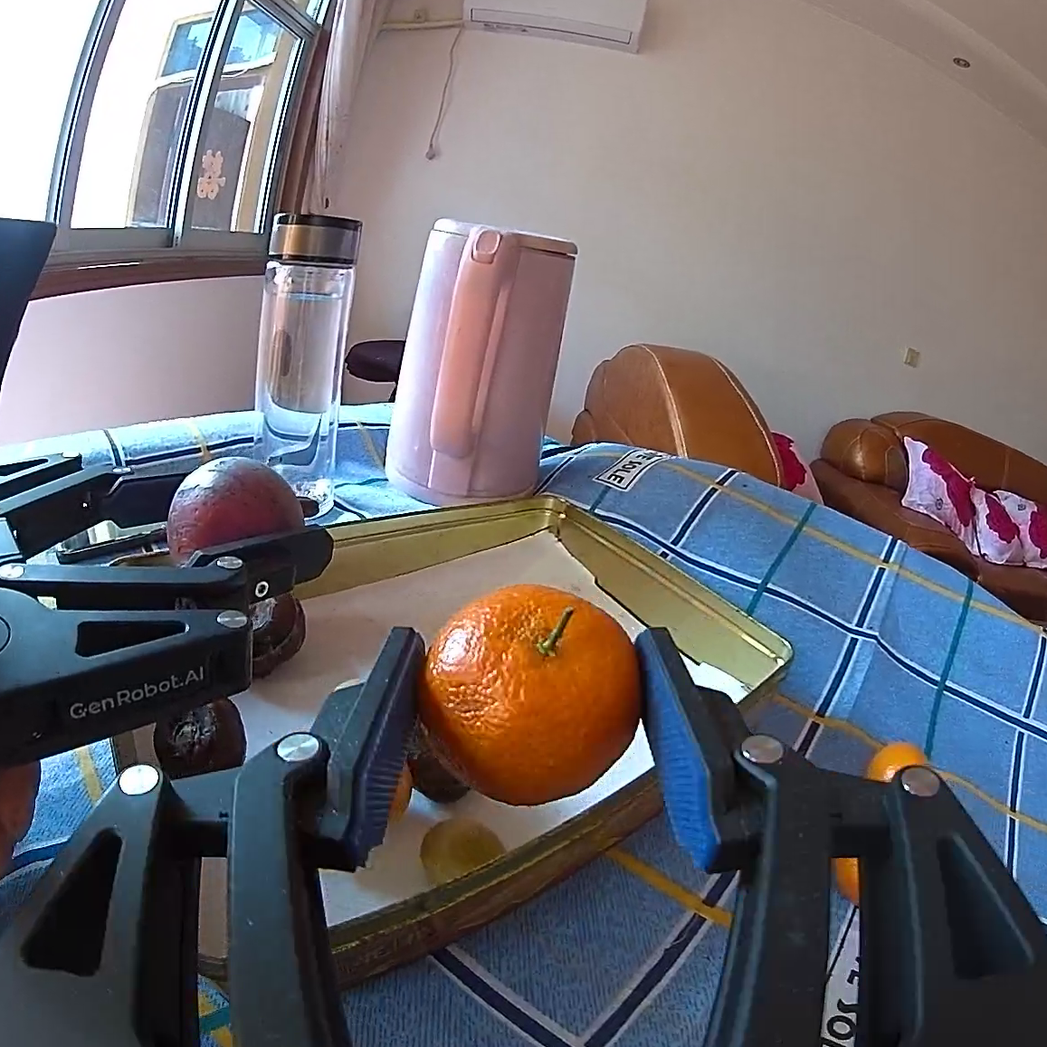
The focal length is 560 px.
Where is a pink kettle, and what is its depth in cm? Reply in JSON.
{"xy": [480, 357], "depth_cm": 35.4}
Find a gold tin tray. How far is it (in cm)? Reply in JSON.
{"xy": [711, 632], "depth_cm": 28.9}
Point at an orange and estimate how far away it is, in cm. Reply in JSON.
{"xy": [530, 676], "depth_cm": 9.7}
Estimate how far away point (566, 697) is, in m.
0.096
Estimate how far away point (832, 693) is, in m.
0.285
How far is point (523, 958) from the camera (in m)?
0.136
